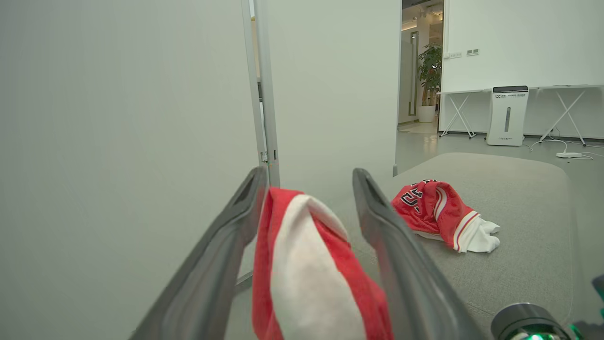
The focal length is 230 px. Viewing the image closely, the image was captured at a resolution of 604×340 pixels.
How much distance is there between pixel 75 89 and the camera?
45.3cm

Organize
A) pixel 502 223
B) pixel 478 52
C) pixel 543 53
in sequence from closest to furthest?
pixel 502 223
pixel 543 53
pixel 478 52

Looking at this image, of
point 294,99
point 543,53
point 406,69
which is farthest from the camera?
point 406,69

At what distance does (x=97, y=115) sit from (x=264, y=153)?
452 mm

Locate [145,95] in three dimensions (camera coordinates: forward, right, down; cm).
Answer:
(54.2, -37.2, -16.4)

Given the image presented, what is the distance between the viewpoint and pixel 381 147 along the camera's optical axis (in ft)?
4.34

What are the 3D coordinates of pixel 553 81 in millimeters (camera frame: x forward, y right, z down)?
(2467, 2860, -939)

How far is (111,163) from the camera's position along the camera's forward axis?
51.4 centimetres

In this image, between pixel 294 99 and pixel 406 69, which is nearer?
pixel 294 99

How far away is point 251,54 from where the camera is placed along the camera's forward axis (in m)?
0.71

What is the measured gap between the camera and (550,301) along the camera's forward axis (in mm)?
322

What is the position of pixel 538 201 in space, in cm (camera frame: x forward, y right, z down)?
(59.2, 63.4, 9.9)

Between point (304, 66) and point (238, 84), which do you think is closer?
point (238, 84)

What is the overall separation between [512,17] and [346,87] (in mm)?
3152

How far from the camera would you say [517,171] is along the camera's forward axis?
82.2 centimetres

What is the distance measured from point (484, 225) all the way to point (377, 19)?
3.508ft

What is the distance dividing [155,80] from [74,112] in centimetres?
17.8

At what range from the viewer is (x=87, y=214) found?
1.615 feet

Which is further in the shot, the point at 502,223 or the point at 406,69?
the point at 406,69

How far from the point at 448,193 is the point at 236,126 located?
586mm

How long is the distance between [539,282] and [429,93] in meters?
4.70

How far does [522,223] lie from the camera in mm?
499

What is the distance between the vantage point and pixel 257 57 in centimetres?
72.7
